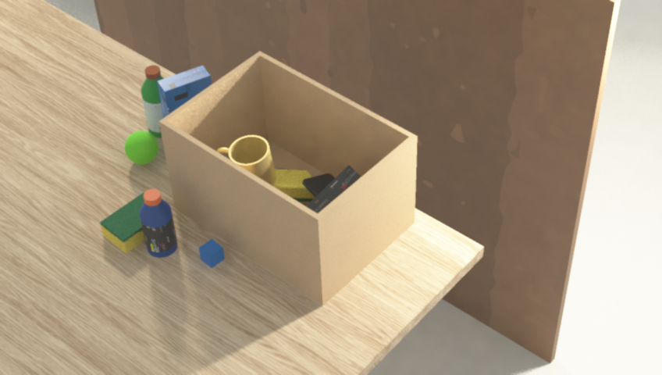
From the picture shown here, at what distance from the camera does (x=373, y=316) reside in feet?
6.423

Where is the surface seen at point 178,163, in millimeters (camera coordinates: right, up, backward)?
(-278, 43, -2048)

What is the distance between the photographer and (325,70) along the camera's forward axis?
268.9 centimetres

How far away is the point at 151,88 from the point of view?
2223mm

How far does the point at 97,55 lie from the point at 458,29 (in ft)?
2.645

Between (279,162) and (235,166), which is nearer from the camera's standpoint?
(235,166)

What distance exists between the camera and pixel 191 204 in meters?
2.105

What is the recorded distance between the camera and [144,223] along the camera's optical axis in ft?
6.611

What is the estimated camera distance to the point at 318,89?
206.4 centimetres

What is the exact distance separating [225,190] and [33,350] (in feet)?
1.401

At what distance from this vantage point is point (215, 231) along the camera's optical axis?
2.103 metres

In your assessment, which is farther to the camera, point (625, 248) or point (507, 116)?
point (625, 248)

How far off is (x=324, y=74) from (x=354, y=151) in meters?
0.641

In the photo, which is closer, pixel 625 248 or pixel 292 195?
pixel 292 195

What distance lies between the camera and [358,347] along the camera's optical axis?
6.273ft

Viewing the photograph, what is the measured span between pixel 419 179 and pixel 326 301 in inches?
30.40

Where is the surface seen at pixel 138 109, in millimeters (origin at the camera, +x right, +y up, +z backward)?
(-405, 164, -2369)
